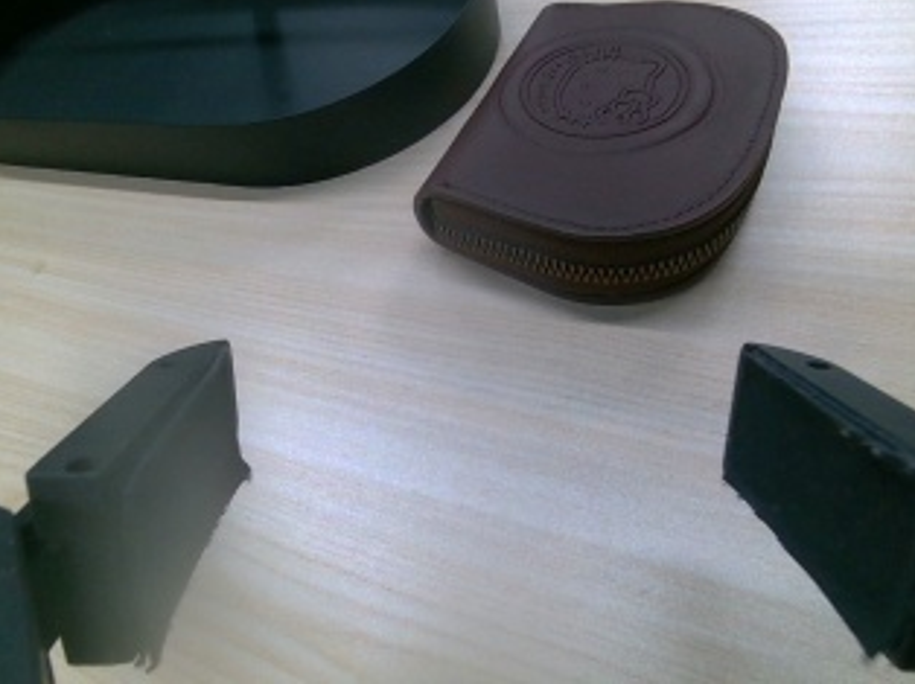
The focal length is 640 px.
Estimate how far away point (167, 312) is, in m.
0.213
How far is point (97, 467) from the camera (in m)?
0.065
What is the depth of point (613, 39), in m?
0.197
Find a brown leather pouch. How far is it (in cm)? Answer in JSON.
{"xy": [595, 181], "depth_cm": 16.5}
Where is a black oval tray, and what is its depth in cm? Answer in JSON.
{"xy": [254, 85], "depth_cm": 27.7}
